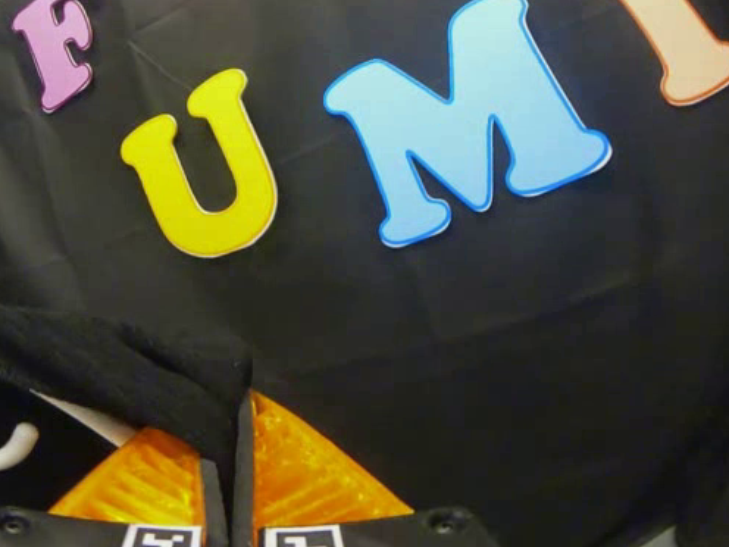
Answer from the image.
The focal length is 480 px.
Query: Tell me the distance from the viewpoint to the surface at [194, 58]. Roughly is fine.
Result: It's 66 cm away.
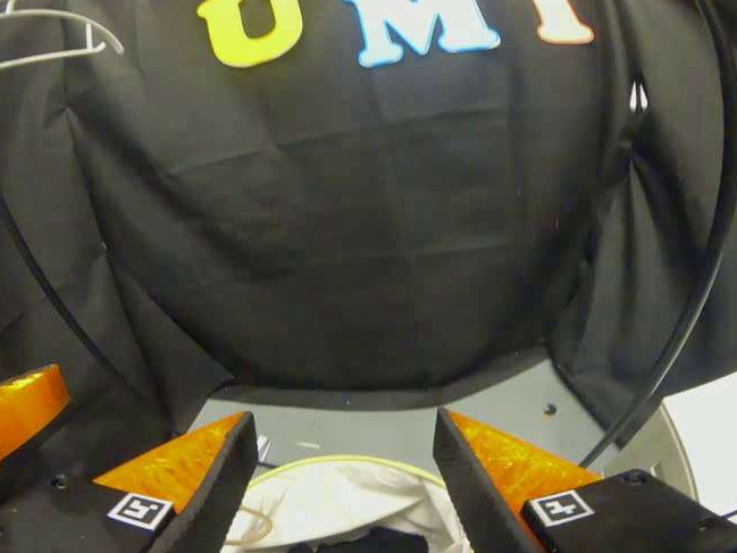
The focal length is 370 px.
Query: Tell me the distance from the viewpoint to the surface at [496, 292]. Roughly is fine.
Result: It's 94 cm away.
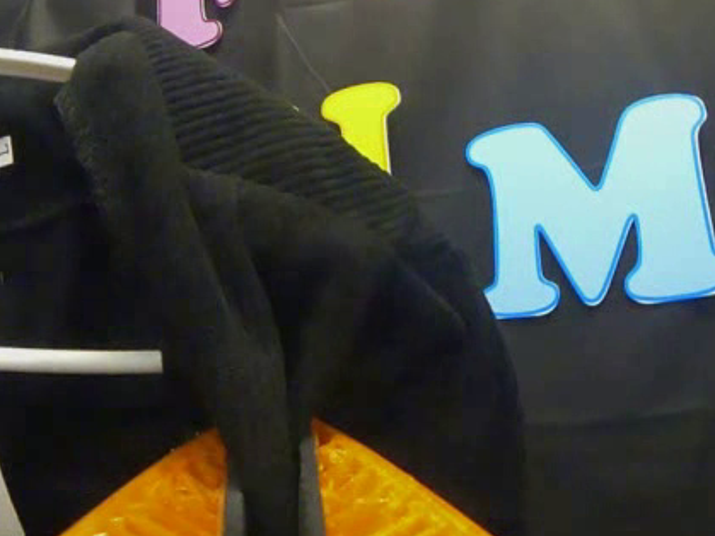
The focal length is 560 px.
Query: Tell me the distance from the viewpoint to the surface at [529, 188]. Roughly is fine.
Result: It's 67 cm away.
